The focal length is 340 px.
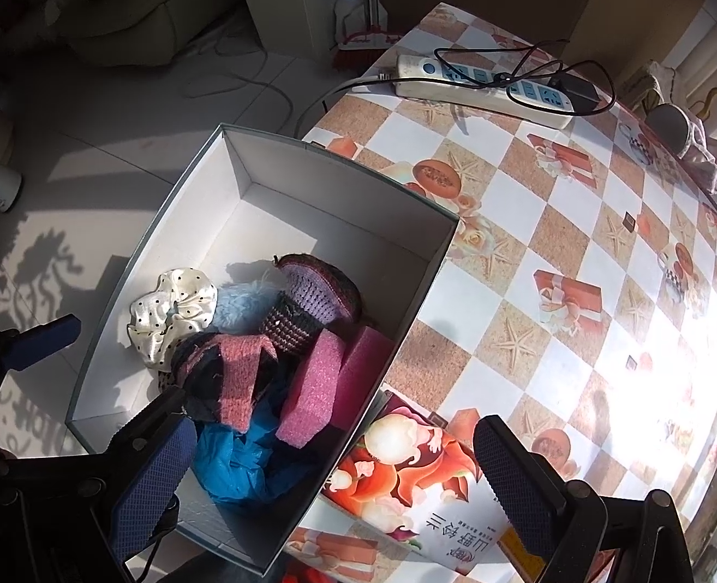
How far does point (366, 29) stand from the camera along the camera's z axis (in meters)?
0.840

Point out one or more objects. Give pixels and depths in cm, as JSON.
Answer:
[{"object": "carton", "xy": [418, 493], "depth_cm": 20.6}, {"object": "blue cloth", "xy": [243, 466], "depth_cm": 21.0}, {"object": "table", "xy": [576, 231], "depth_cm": 31.3}]

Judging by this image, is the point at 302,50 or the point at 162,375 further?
the point at 302,50

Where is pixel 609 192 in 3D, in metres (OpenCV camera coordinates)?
(0.315, -0.130, 0.323)

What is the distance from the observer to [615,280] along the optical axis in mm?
301

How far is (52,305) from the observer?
88.5 centimetres

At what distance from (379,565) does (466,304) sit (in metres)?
0.263

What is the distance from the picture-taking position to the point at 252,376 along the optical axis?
20.4 cm

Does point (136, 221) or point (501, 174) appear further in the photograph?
point (136, 221)

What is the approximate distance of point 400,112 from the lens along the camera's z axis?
1.123 ft

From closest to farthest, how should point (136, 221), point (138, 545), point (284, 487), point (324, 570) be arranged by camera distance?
point (138, 545)
point (284, 487)
point (324, 570)
point (136, 221)

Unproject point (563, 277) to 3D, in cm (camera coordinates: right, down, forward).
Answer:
(21.2, -1.9, 30.3)

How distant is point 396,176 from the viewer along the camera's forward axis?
1.072ft

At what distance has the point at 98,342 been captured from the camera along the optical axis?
0.200m

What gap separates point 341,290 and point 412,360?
108 millimetres

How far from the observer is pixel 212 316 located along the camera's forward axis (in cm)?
25.8

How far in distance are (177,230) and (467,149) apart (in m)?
0.299
